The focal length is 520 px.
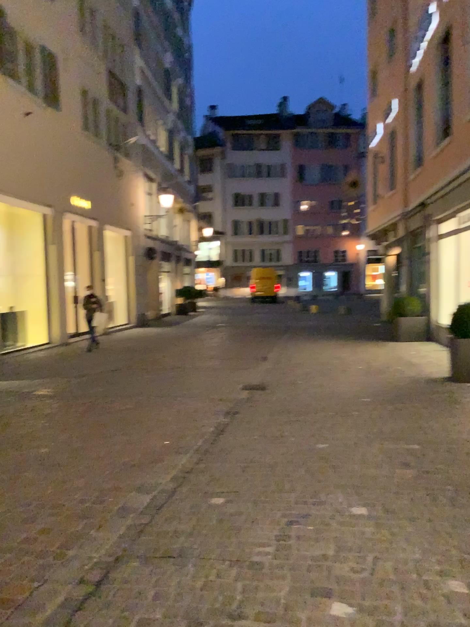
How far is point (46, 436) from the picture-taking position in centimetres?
474

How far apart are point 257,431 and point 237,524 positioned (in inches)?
74.9

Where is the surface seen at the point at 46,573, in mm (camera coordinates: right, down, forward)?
(-911, 1294, 2521)

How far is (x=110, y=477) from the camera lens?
376cm

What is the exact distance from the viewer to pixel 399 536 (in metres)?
2.71

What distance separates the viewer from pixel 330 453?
4.11 metres

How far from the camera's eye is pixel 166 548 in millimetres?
2723

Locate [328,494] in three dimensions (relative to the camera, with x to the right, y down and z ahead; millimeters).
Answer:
(600, 1199, 3309)

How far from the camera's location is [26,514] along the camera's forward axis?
3.16 m

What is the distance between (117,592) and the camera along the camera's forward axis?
2.33 metres

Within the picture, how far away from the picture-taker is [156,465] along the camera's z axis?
402 centimetres

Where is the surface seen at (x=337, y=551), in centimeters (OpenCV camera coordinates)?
(52, 123, 260)

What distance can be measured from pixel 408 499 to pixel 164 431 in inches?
97.9

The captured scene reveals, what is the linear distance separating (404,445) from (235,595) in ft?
7.61

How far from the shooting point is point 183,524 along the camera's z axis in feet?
9.86
